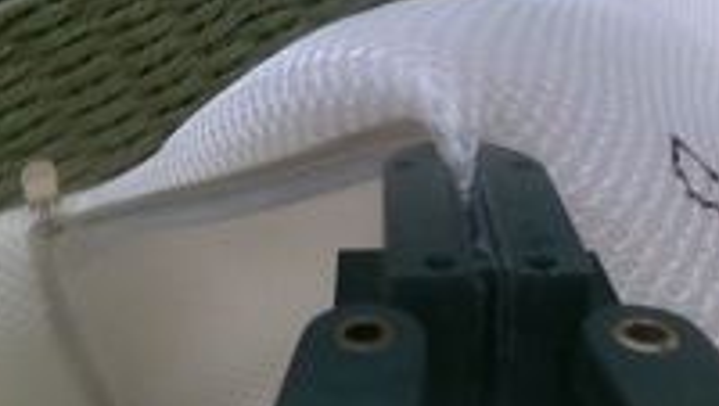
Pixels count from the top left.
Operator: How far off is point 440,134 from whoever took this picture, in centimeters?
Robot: Approximately 11.6 cm.
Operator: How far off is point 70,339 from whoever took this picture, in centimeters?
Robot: Approximately 14.8 cm.
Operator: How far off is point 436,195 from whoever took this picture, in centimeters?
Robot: Approximately 9.5 cm.
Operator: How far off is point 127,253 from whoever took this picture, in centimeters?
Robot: Approximately 15.4 cm.
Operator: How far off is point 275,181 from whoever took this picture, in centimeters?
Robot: Approximately 14.9 cm.
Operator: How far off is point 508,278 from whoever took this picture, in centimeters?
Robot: Approximately 8.0 cm.
